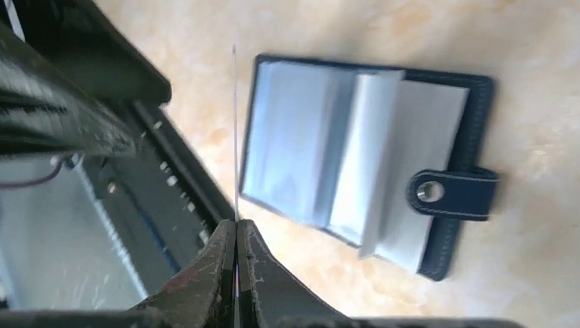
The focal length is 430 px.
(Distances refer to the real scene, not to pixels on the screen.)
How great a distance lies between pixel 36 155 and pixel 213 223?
18.5 centimetres

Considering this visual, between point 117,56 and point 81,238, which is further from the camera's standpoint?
point 81,238

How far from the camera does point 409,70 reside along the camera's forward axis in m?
0.237

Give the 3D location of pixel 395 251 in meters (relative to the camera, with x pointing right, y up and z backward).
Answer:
(0.055, -0.046, -0.233)

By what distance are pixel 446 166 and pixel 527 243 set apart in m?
0.049

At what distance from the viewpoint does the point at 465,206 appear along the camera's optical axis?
7.96 inches

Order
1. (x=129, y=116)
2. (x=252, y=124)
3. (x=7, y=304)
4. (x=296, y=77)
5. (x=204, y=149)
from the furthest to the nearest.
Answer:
(x=7, y=304) → (x=129, y=116) → (x=204, y=149) → (x=252, y=124) → (x=296, y=77)

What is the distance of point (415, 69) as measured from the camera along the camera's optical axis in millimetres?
235

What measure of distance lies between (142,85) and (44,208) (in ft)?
1.529

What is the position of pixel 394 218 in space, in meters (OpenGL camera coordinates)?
(0.055, -0.029, -0.236)

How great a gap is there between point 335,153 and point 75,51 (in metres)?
0.151

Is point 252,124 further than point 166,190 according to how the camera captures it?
No

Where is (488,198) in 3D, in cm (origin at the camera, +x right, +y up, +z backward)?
(8.8, -1.5, -20.2)

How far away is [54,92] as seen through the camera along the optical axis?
16.8cm

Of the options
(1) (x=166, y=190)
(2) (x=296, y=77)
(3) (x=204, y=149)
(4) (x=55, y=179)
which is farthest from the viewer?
(4) (x=55, y=179)

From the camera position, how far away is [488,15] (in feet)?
0.697

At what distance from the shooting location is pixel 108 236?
1.500 feet

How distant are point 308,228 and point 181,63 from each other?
186 millimetres

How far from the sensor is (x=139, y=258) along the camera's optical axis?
0.414 metres

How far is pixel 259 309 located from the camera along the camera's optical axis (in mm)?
72

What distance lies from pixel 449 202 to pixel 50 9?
0.205m

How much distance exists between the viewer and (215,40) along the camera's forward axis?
338mm
